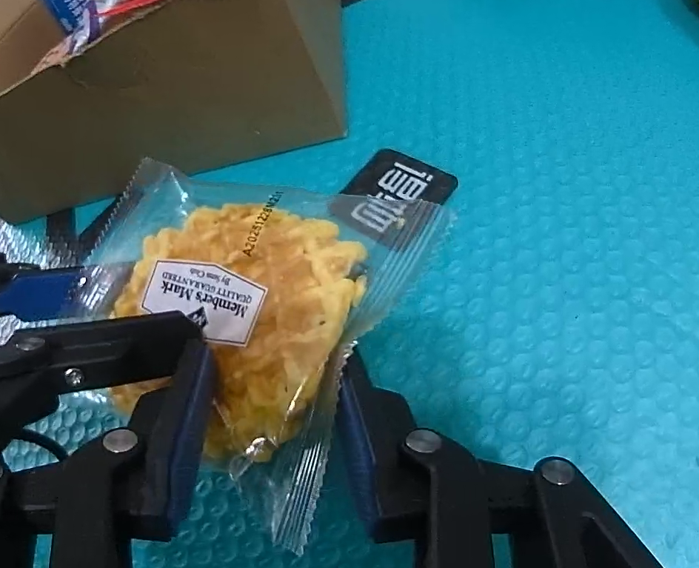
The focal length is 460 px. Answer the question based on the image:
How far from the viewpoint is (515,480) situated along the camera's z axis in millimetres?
77

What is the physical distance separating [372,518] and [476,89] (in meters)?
0.176

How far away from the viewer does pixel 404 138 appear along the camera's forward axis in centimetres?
18.0

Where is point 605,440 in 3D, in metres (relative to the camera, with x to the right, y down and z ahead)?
(0.072, 0.044, 0.107)

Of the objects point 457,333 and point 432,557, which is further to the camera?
point 457,333

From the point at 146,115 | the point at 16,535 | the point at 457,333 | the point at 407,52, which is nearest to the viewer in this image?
the point at 16,535

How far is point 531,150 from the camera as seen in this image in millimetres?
160

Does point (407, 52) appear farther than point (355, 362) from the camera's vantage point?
Yes

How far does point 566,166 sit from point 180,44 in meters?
0.148

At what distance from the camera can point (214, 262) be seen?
131mm

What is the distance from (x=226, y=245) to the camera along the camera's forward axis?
0.133m

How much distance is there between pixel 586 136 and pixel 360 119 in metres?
0.099

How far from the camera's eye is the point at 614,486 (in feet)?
0.328

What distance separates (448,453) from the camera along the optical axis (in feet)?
0.265

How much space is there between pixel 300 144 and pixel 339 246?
82 millimetres

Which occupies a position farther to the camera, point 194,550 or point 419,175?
point 419,175

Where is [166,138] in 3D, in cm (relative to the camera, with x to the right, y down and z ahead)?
(-7.9, -6.3, 17.9)

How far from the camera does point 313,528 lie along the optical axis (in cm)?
11.7

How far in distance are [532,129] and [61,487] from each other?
186mm

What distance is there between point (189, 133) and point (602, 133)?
0.566 feet

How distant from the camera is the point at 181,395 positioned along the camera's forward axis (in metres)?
0.091

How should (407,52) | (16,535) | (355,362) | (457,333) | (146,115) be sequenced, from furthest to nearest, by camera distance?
(407,52) → (146,115) → (457,333) → (355,362) → (16,535)

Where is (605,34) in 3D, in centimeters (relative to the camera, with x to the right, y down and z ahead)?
(13.7, -11.8, 18.0)
